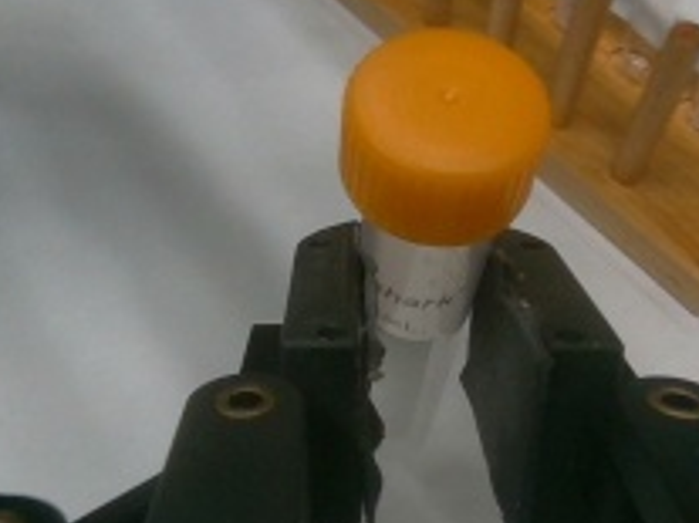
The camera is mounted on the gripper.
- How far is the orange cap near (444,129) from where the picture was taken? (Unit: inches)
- I'd say 2.2 inches.
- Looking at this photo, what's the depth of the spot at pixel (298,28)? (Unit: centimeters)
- 28.8 centimeters from the camera.
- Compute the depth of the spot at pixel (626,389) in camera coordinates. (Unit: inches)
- About 2.9 inches from the camera.
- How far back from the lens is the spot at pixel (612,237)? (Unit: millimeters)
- About 230 millimeters from the camera.
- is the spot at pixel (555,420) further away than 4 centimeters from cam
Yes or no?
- Yes
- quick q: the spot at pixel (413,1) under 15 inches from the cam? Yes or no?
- Yes
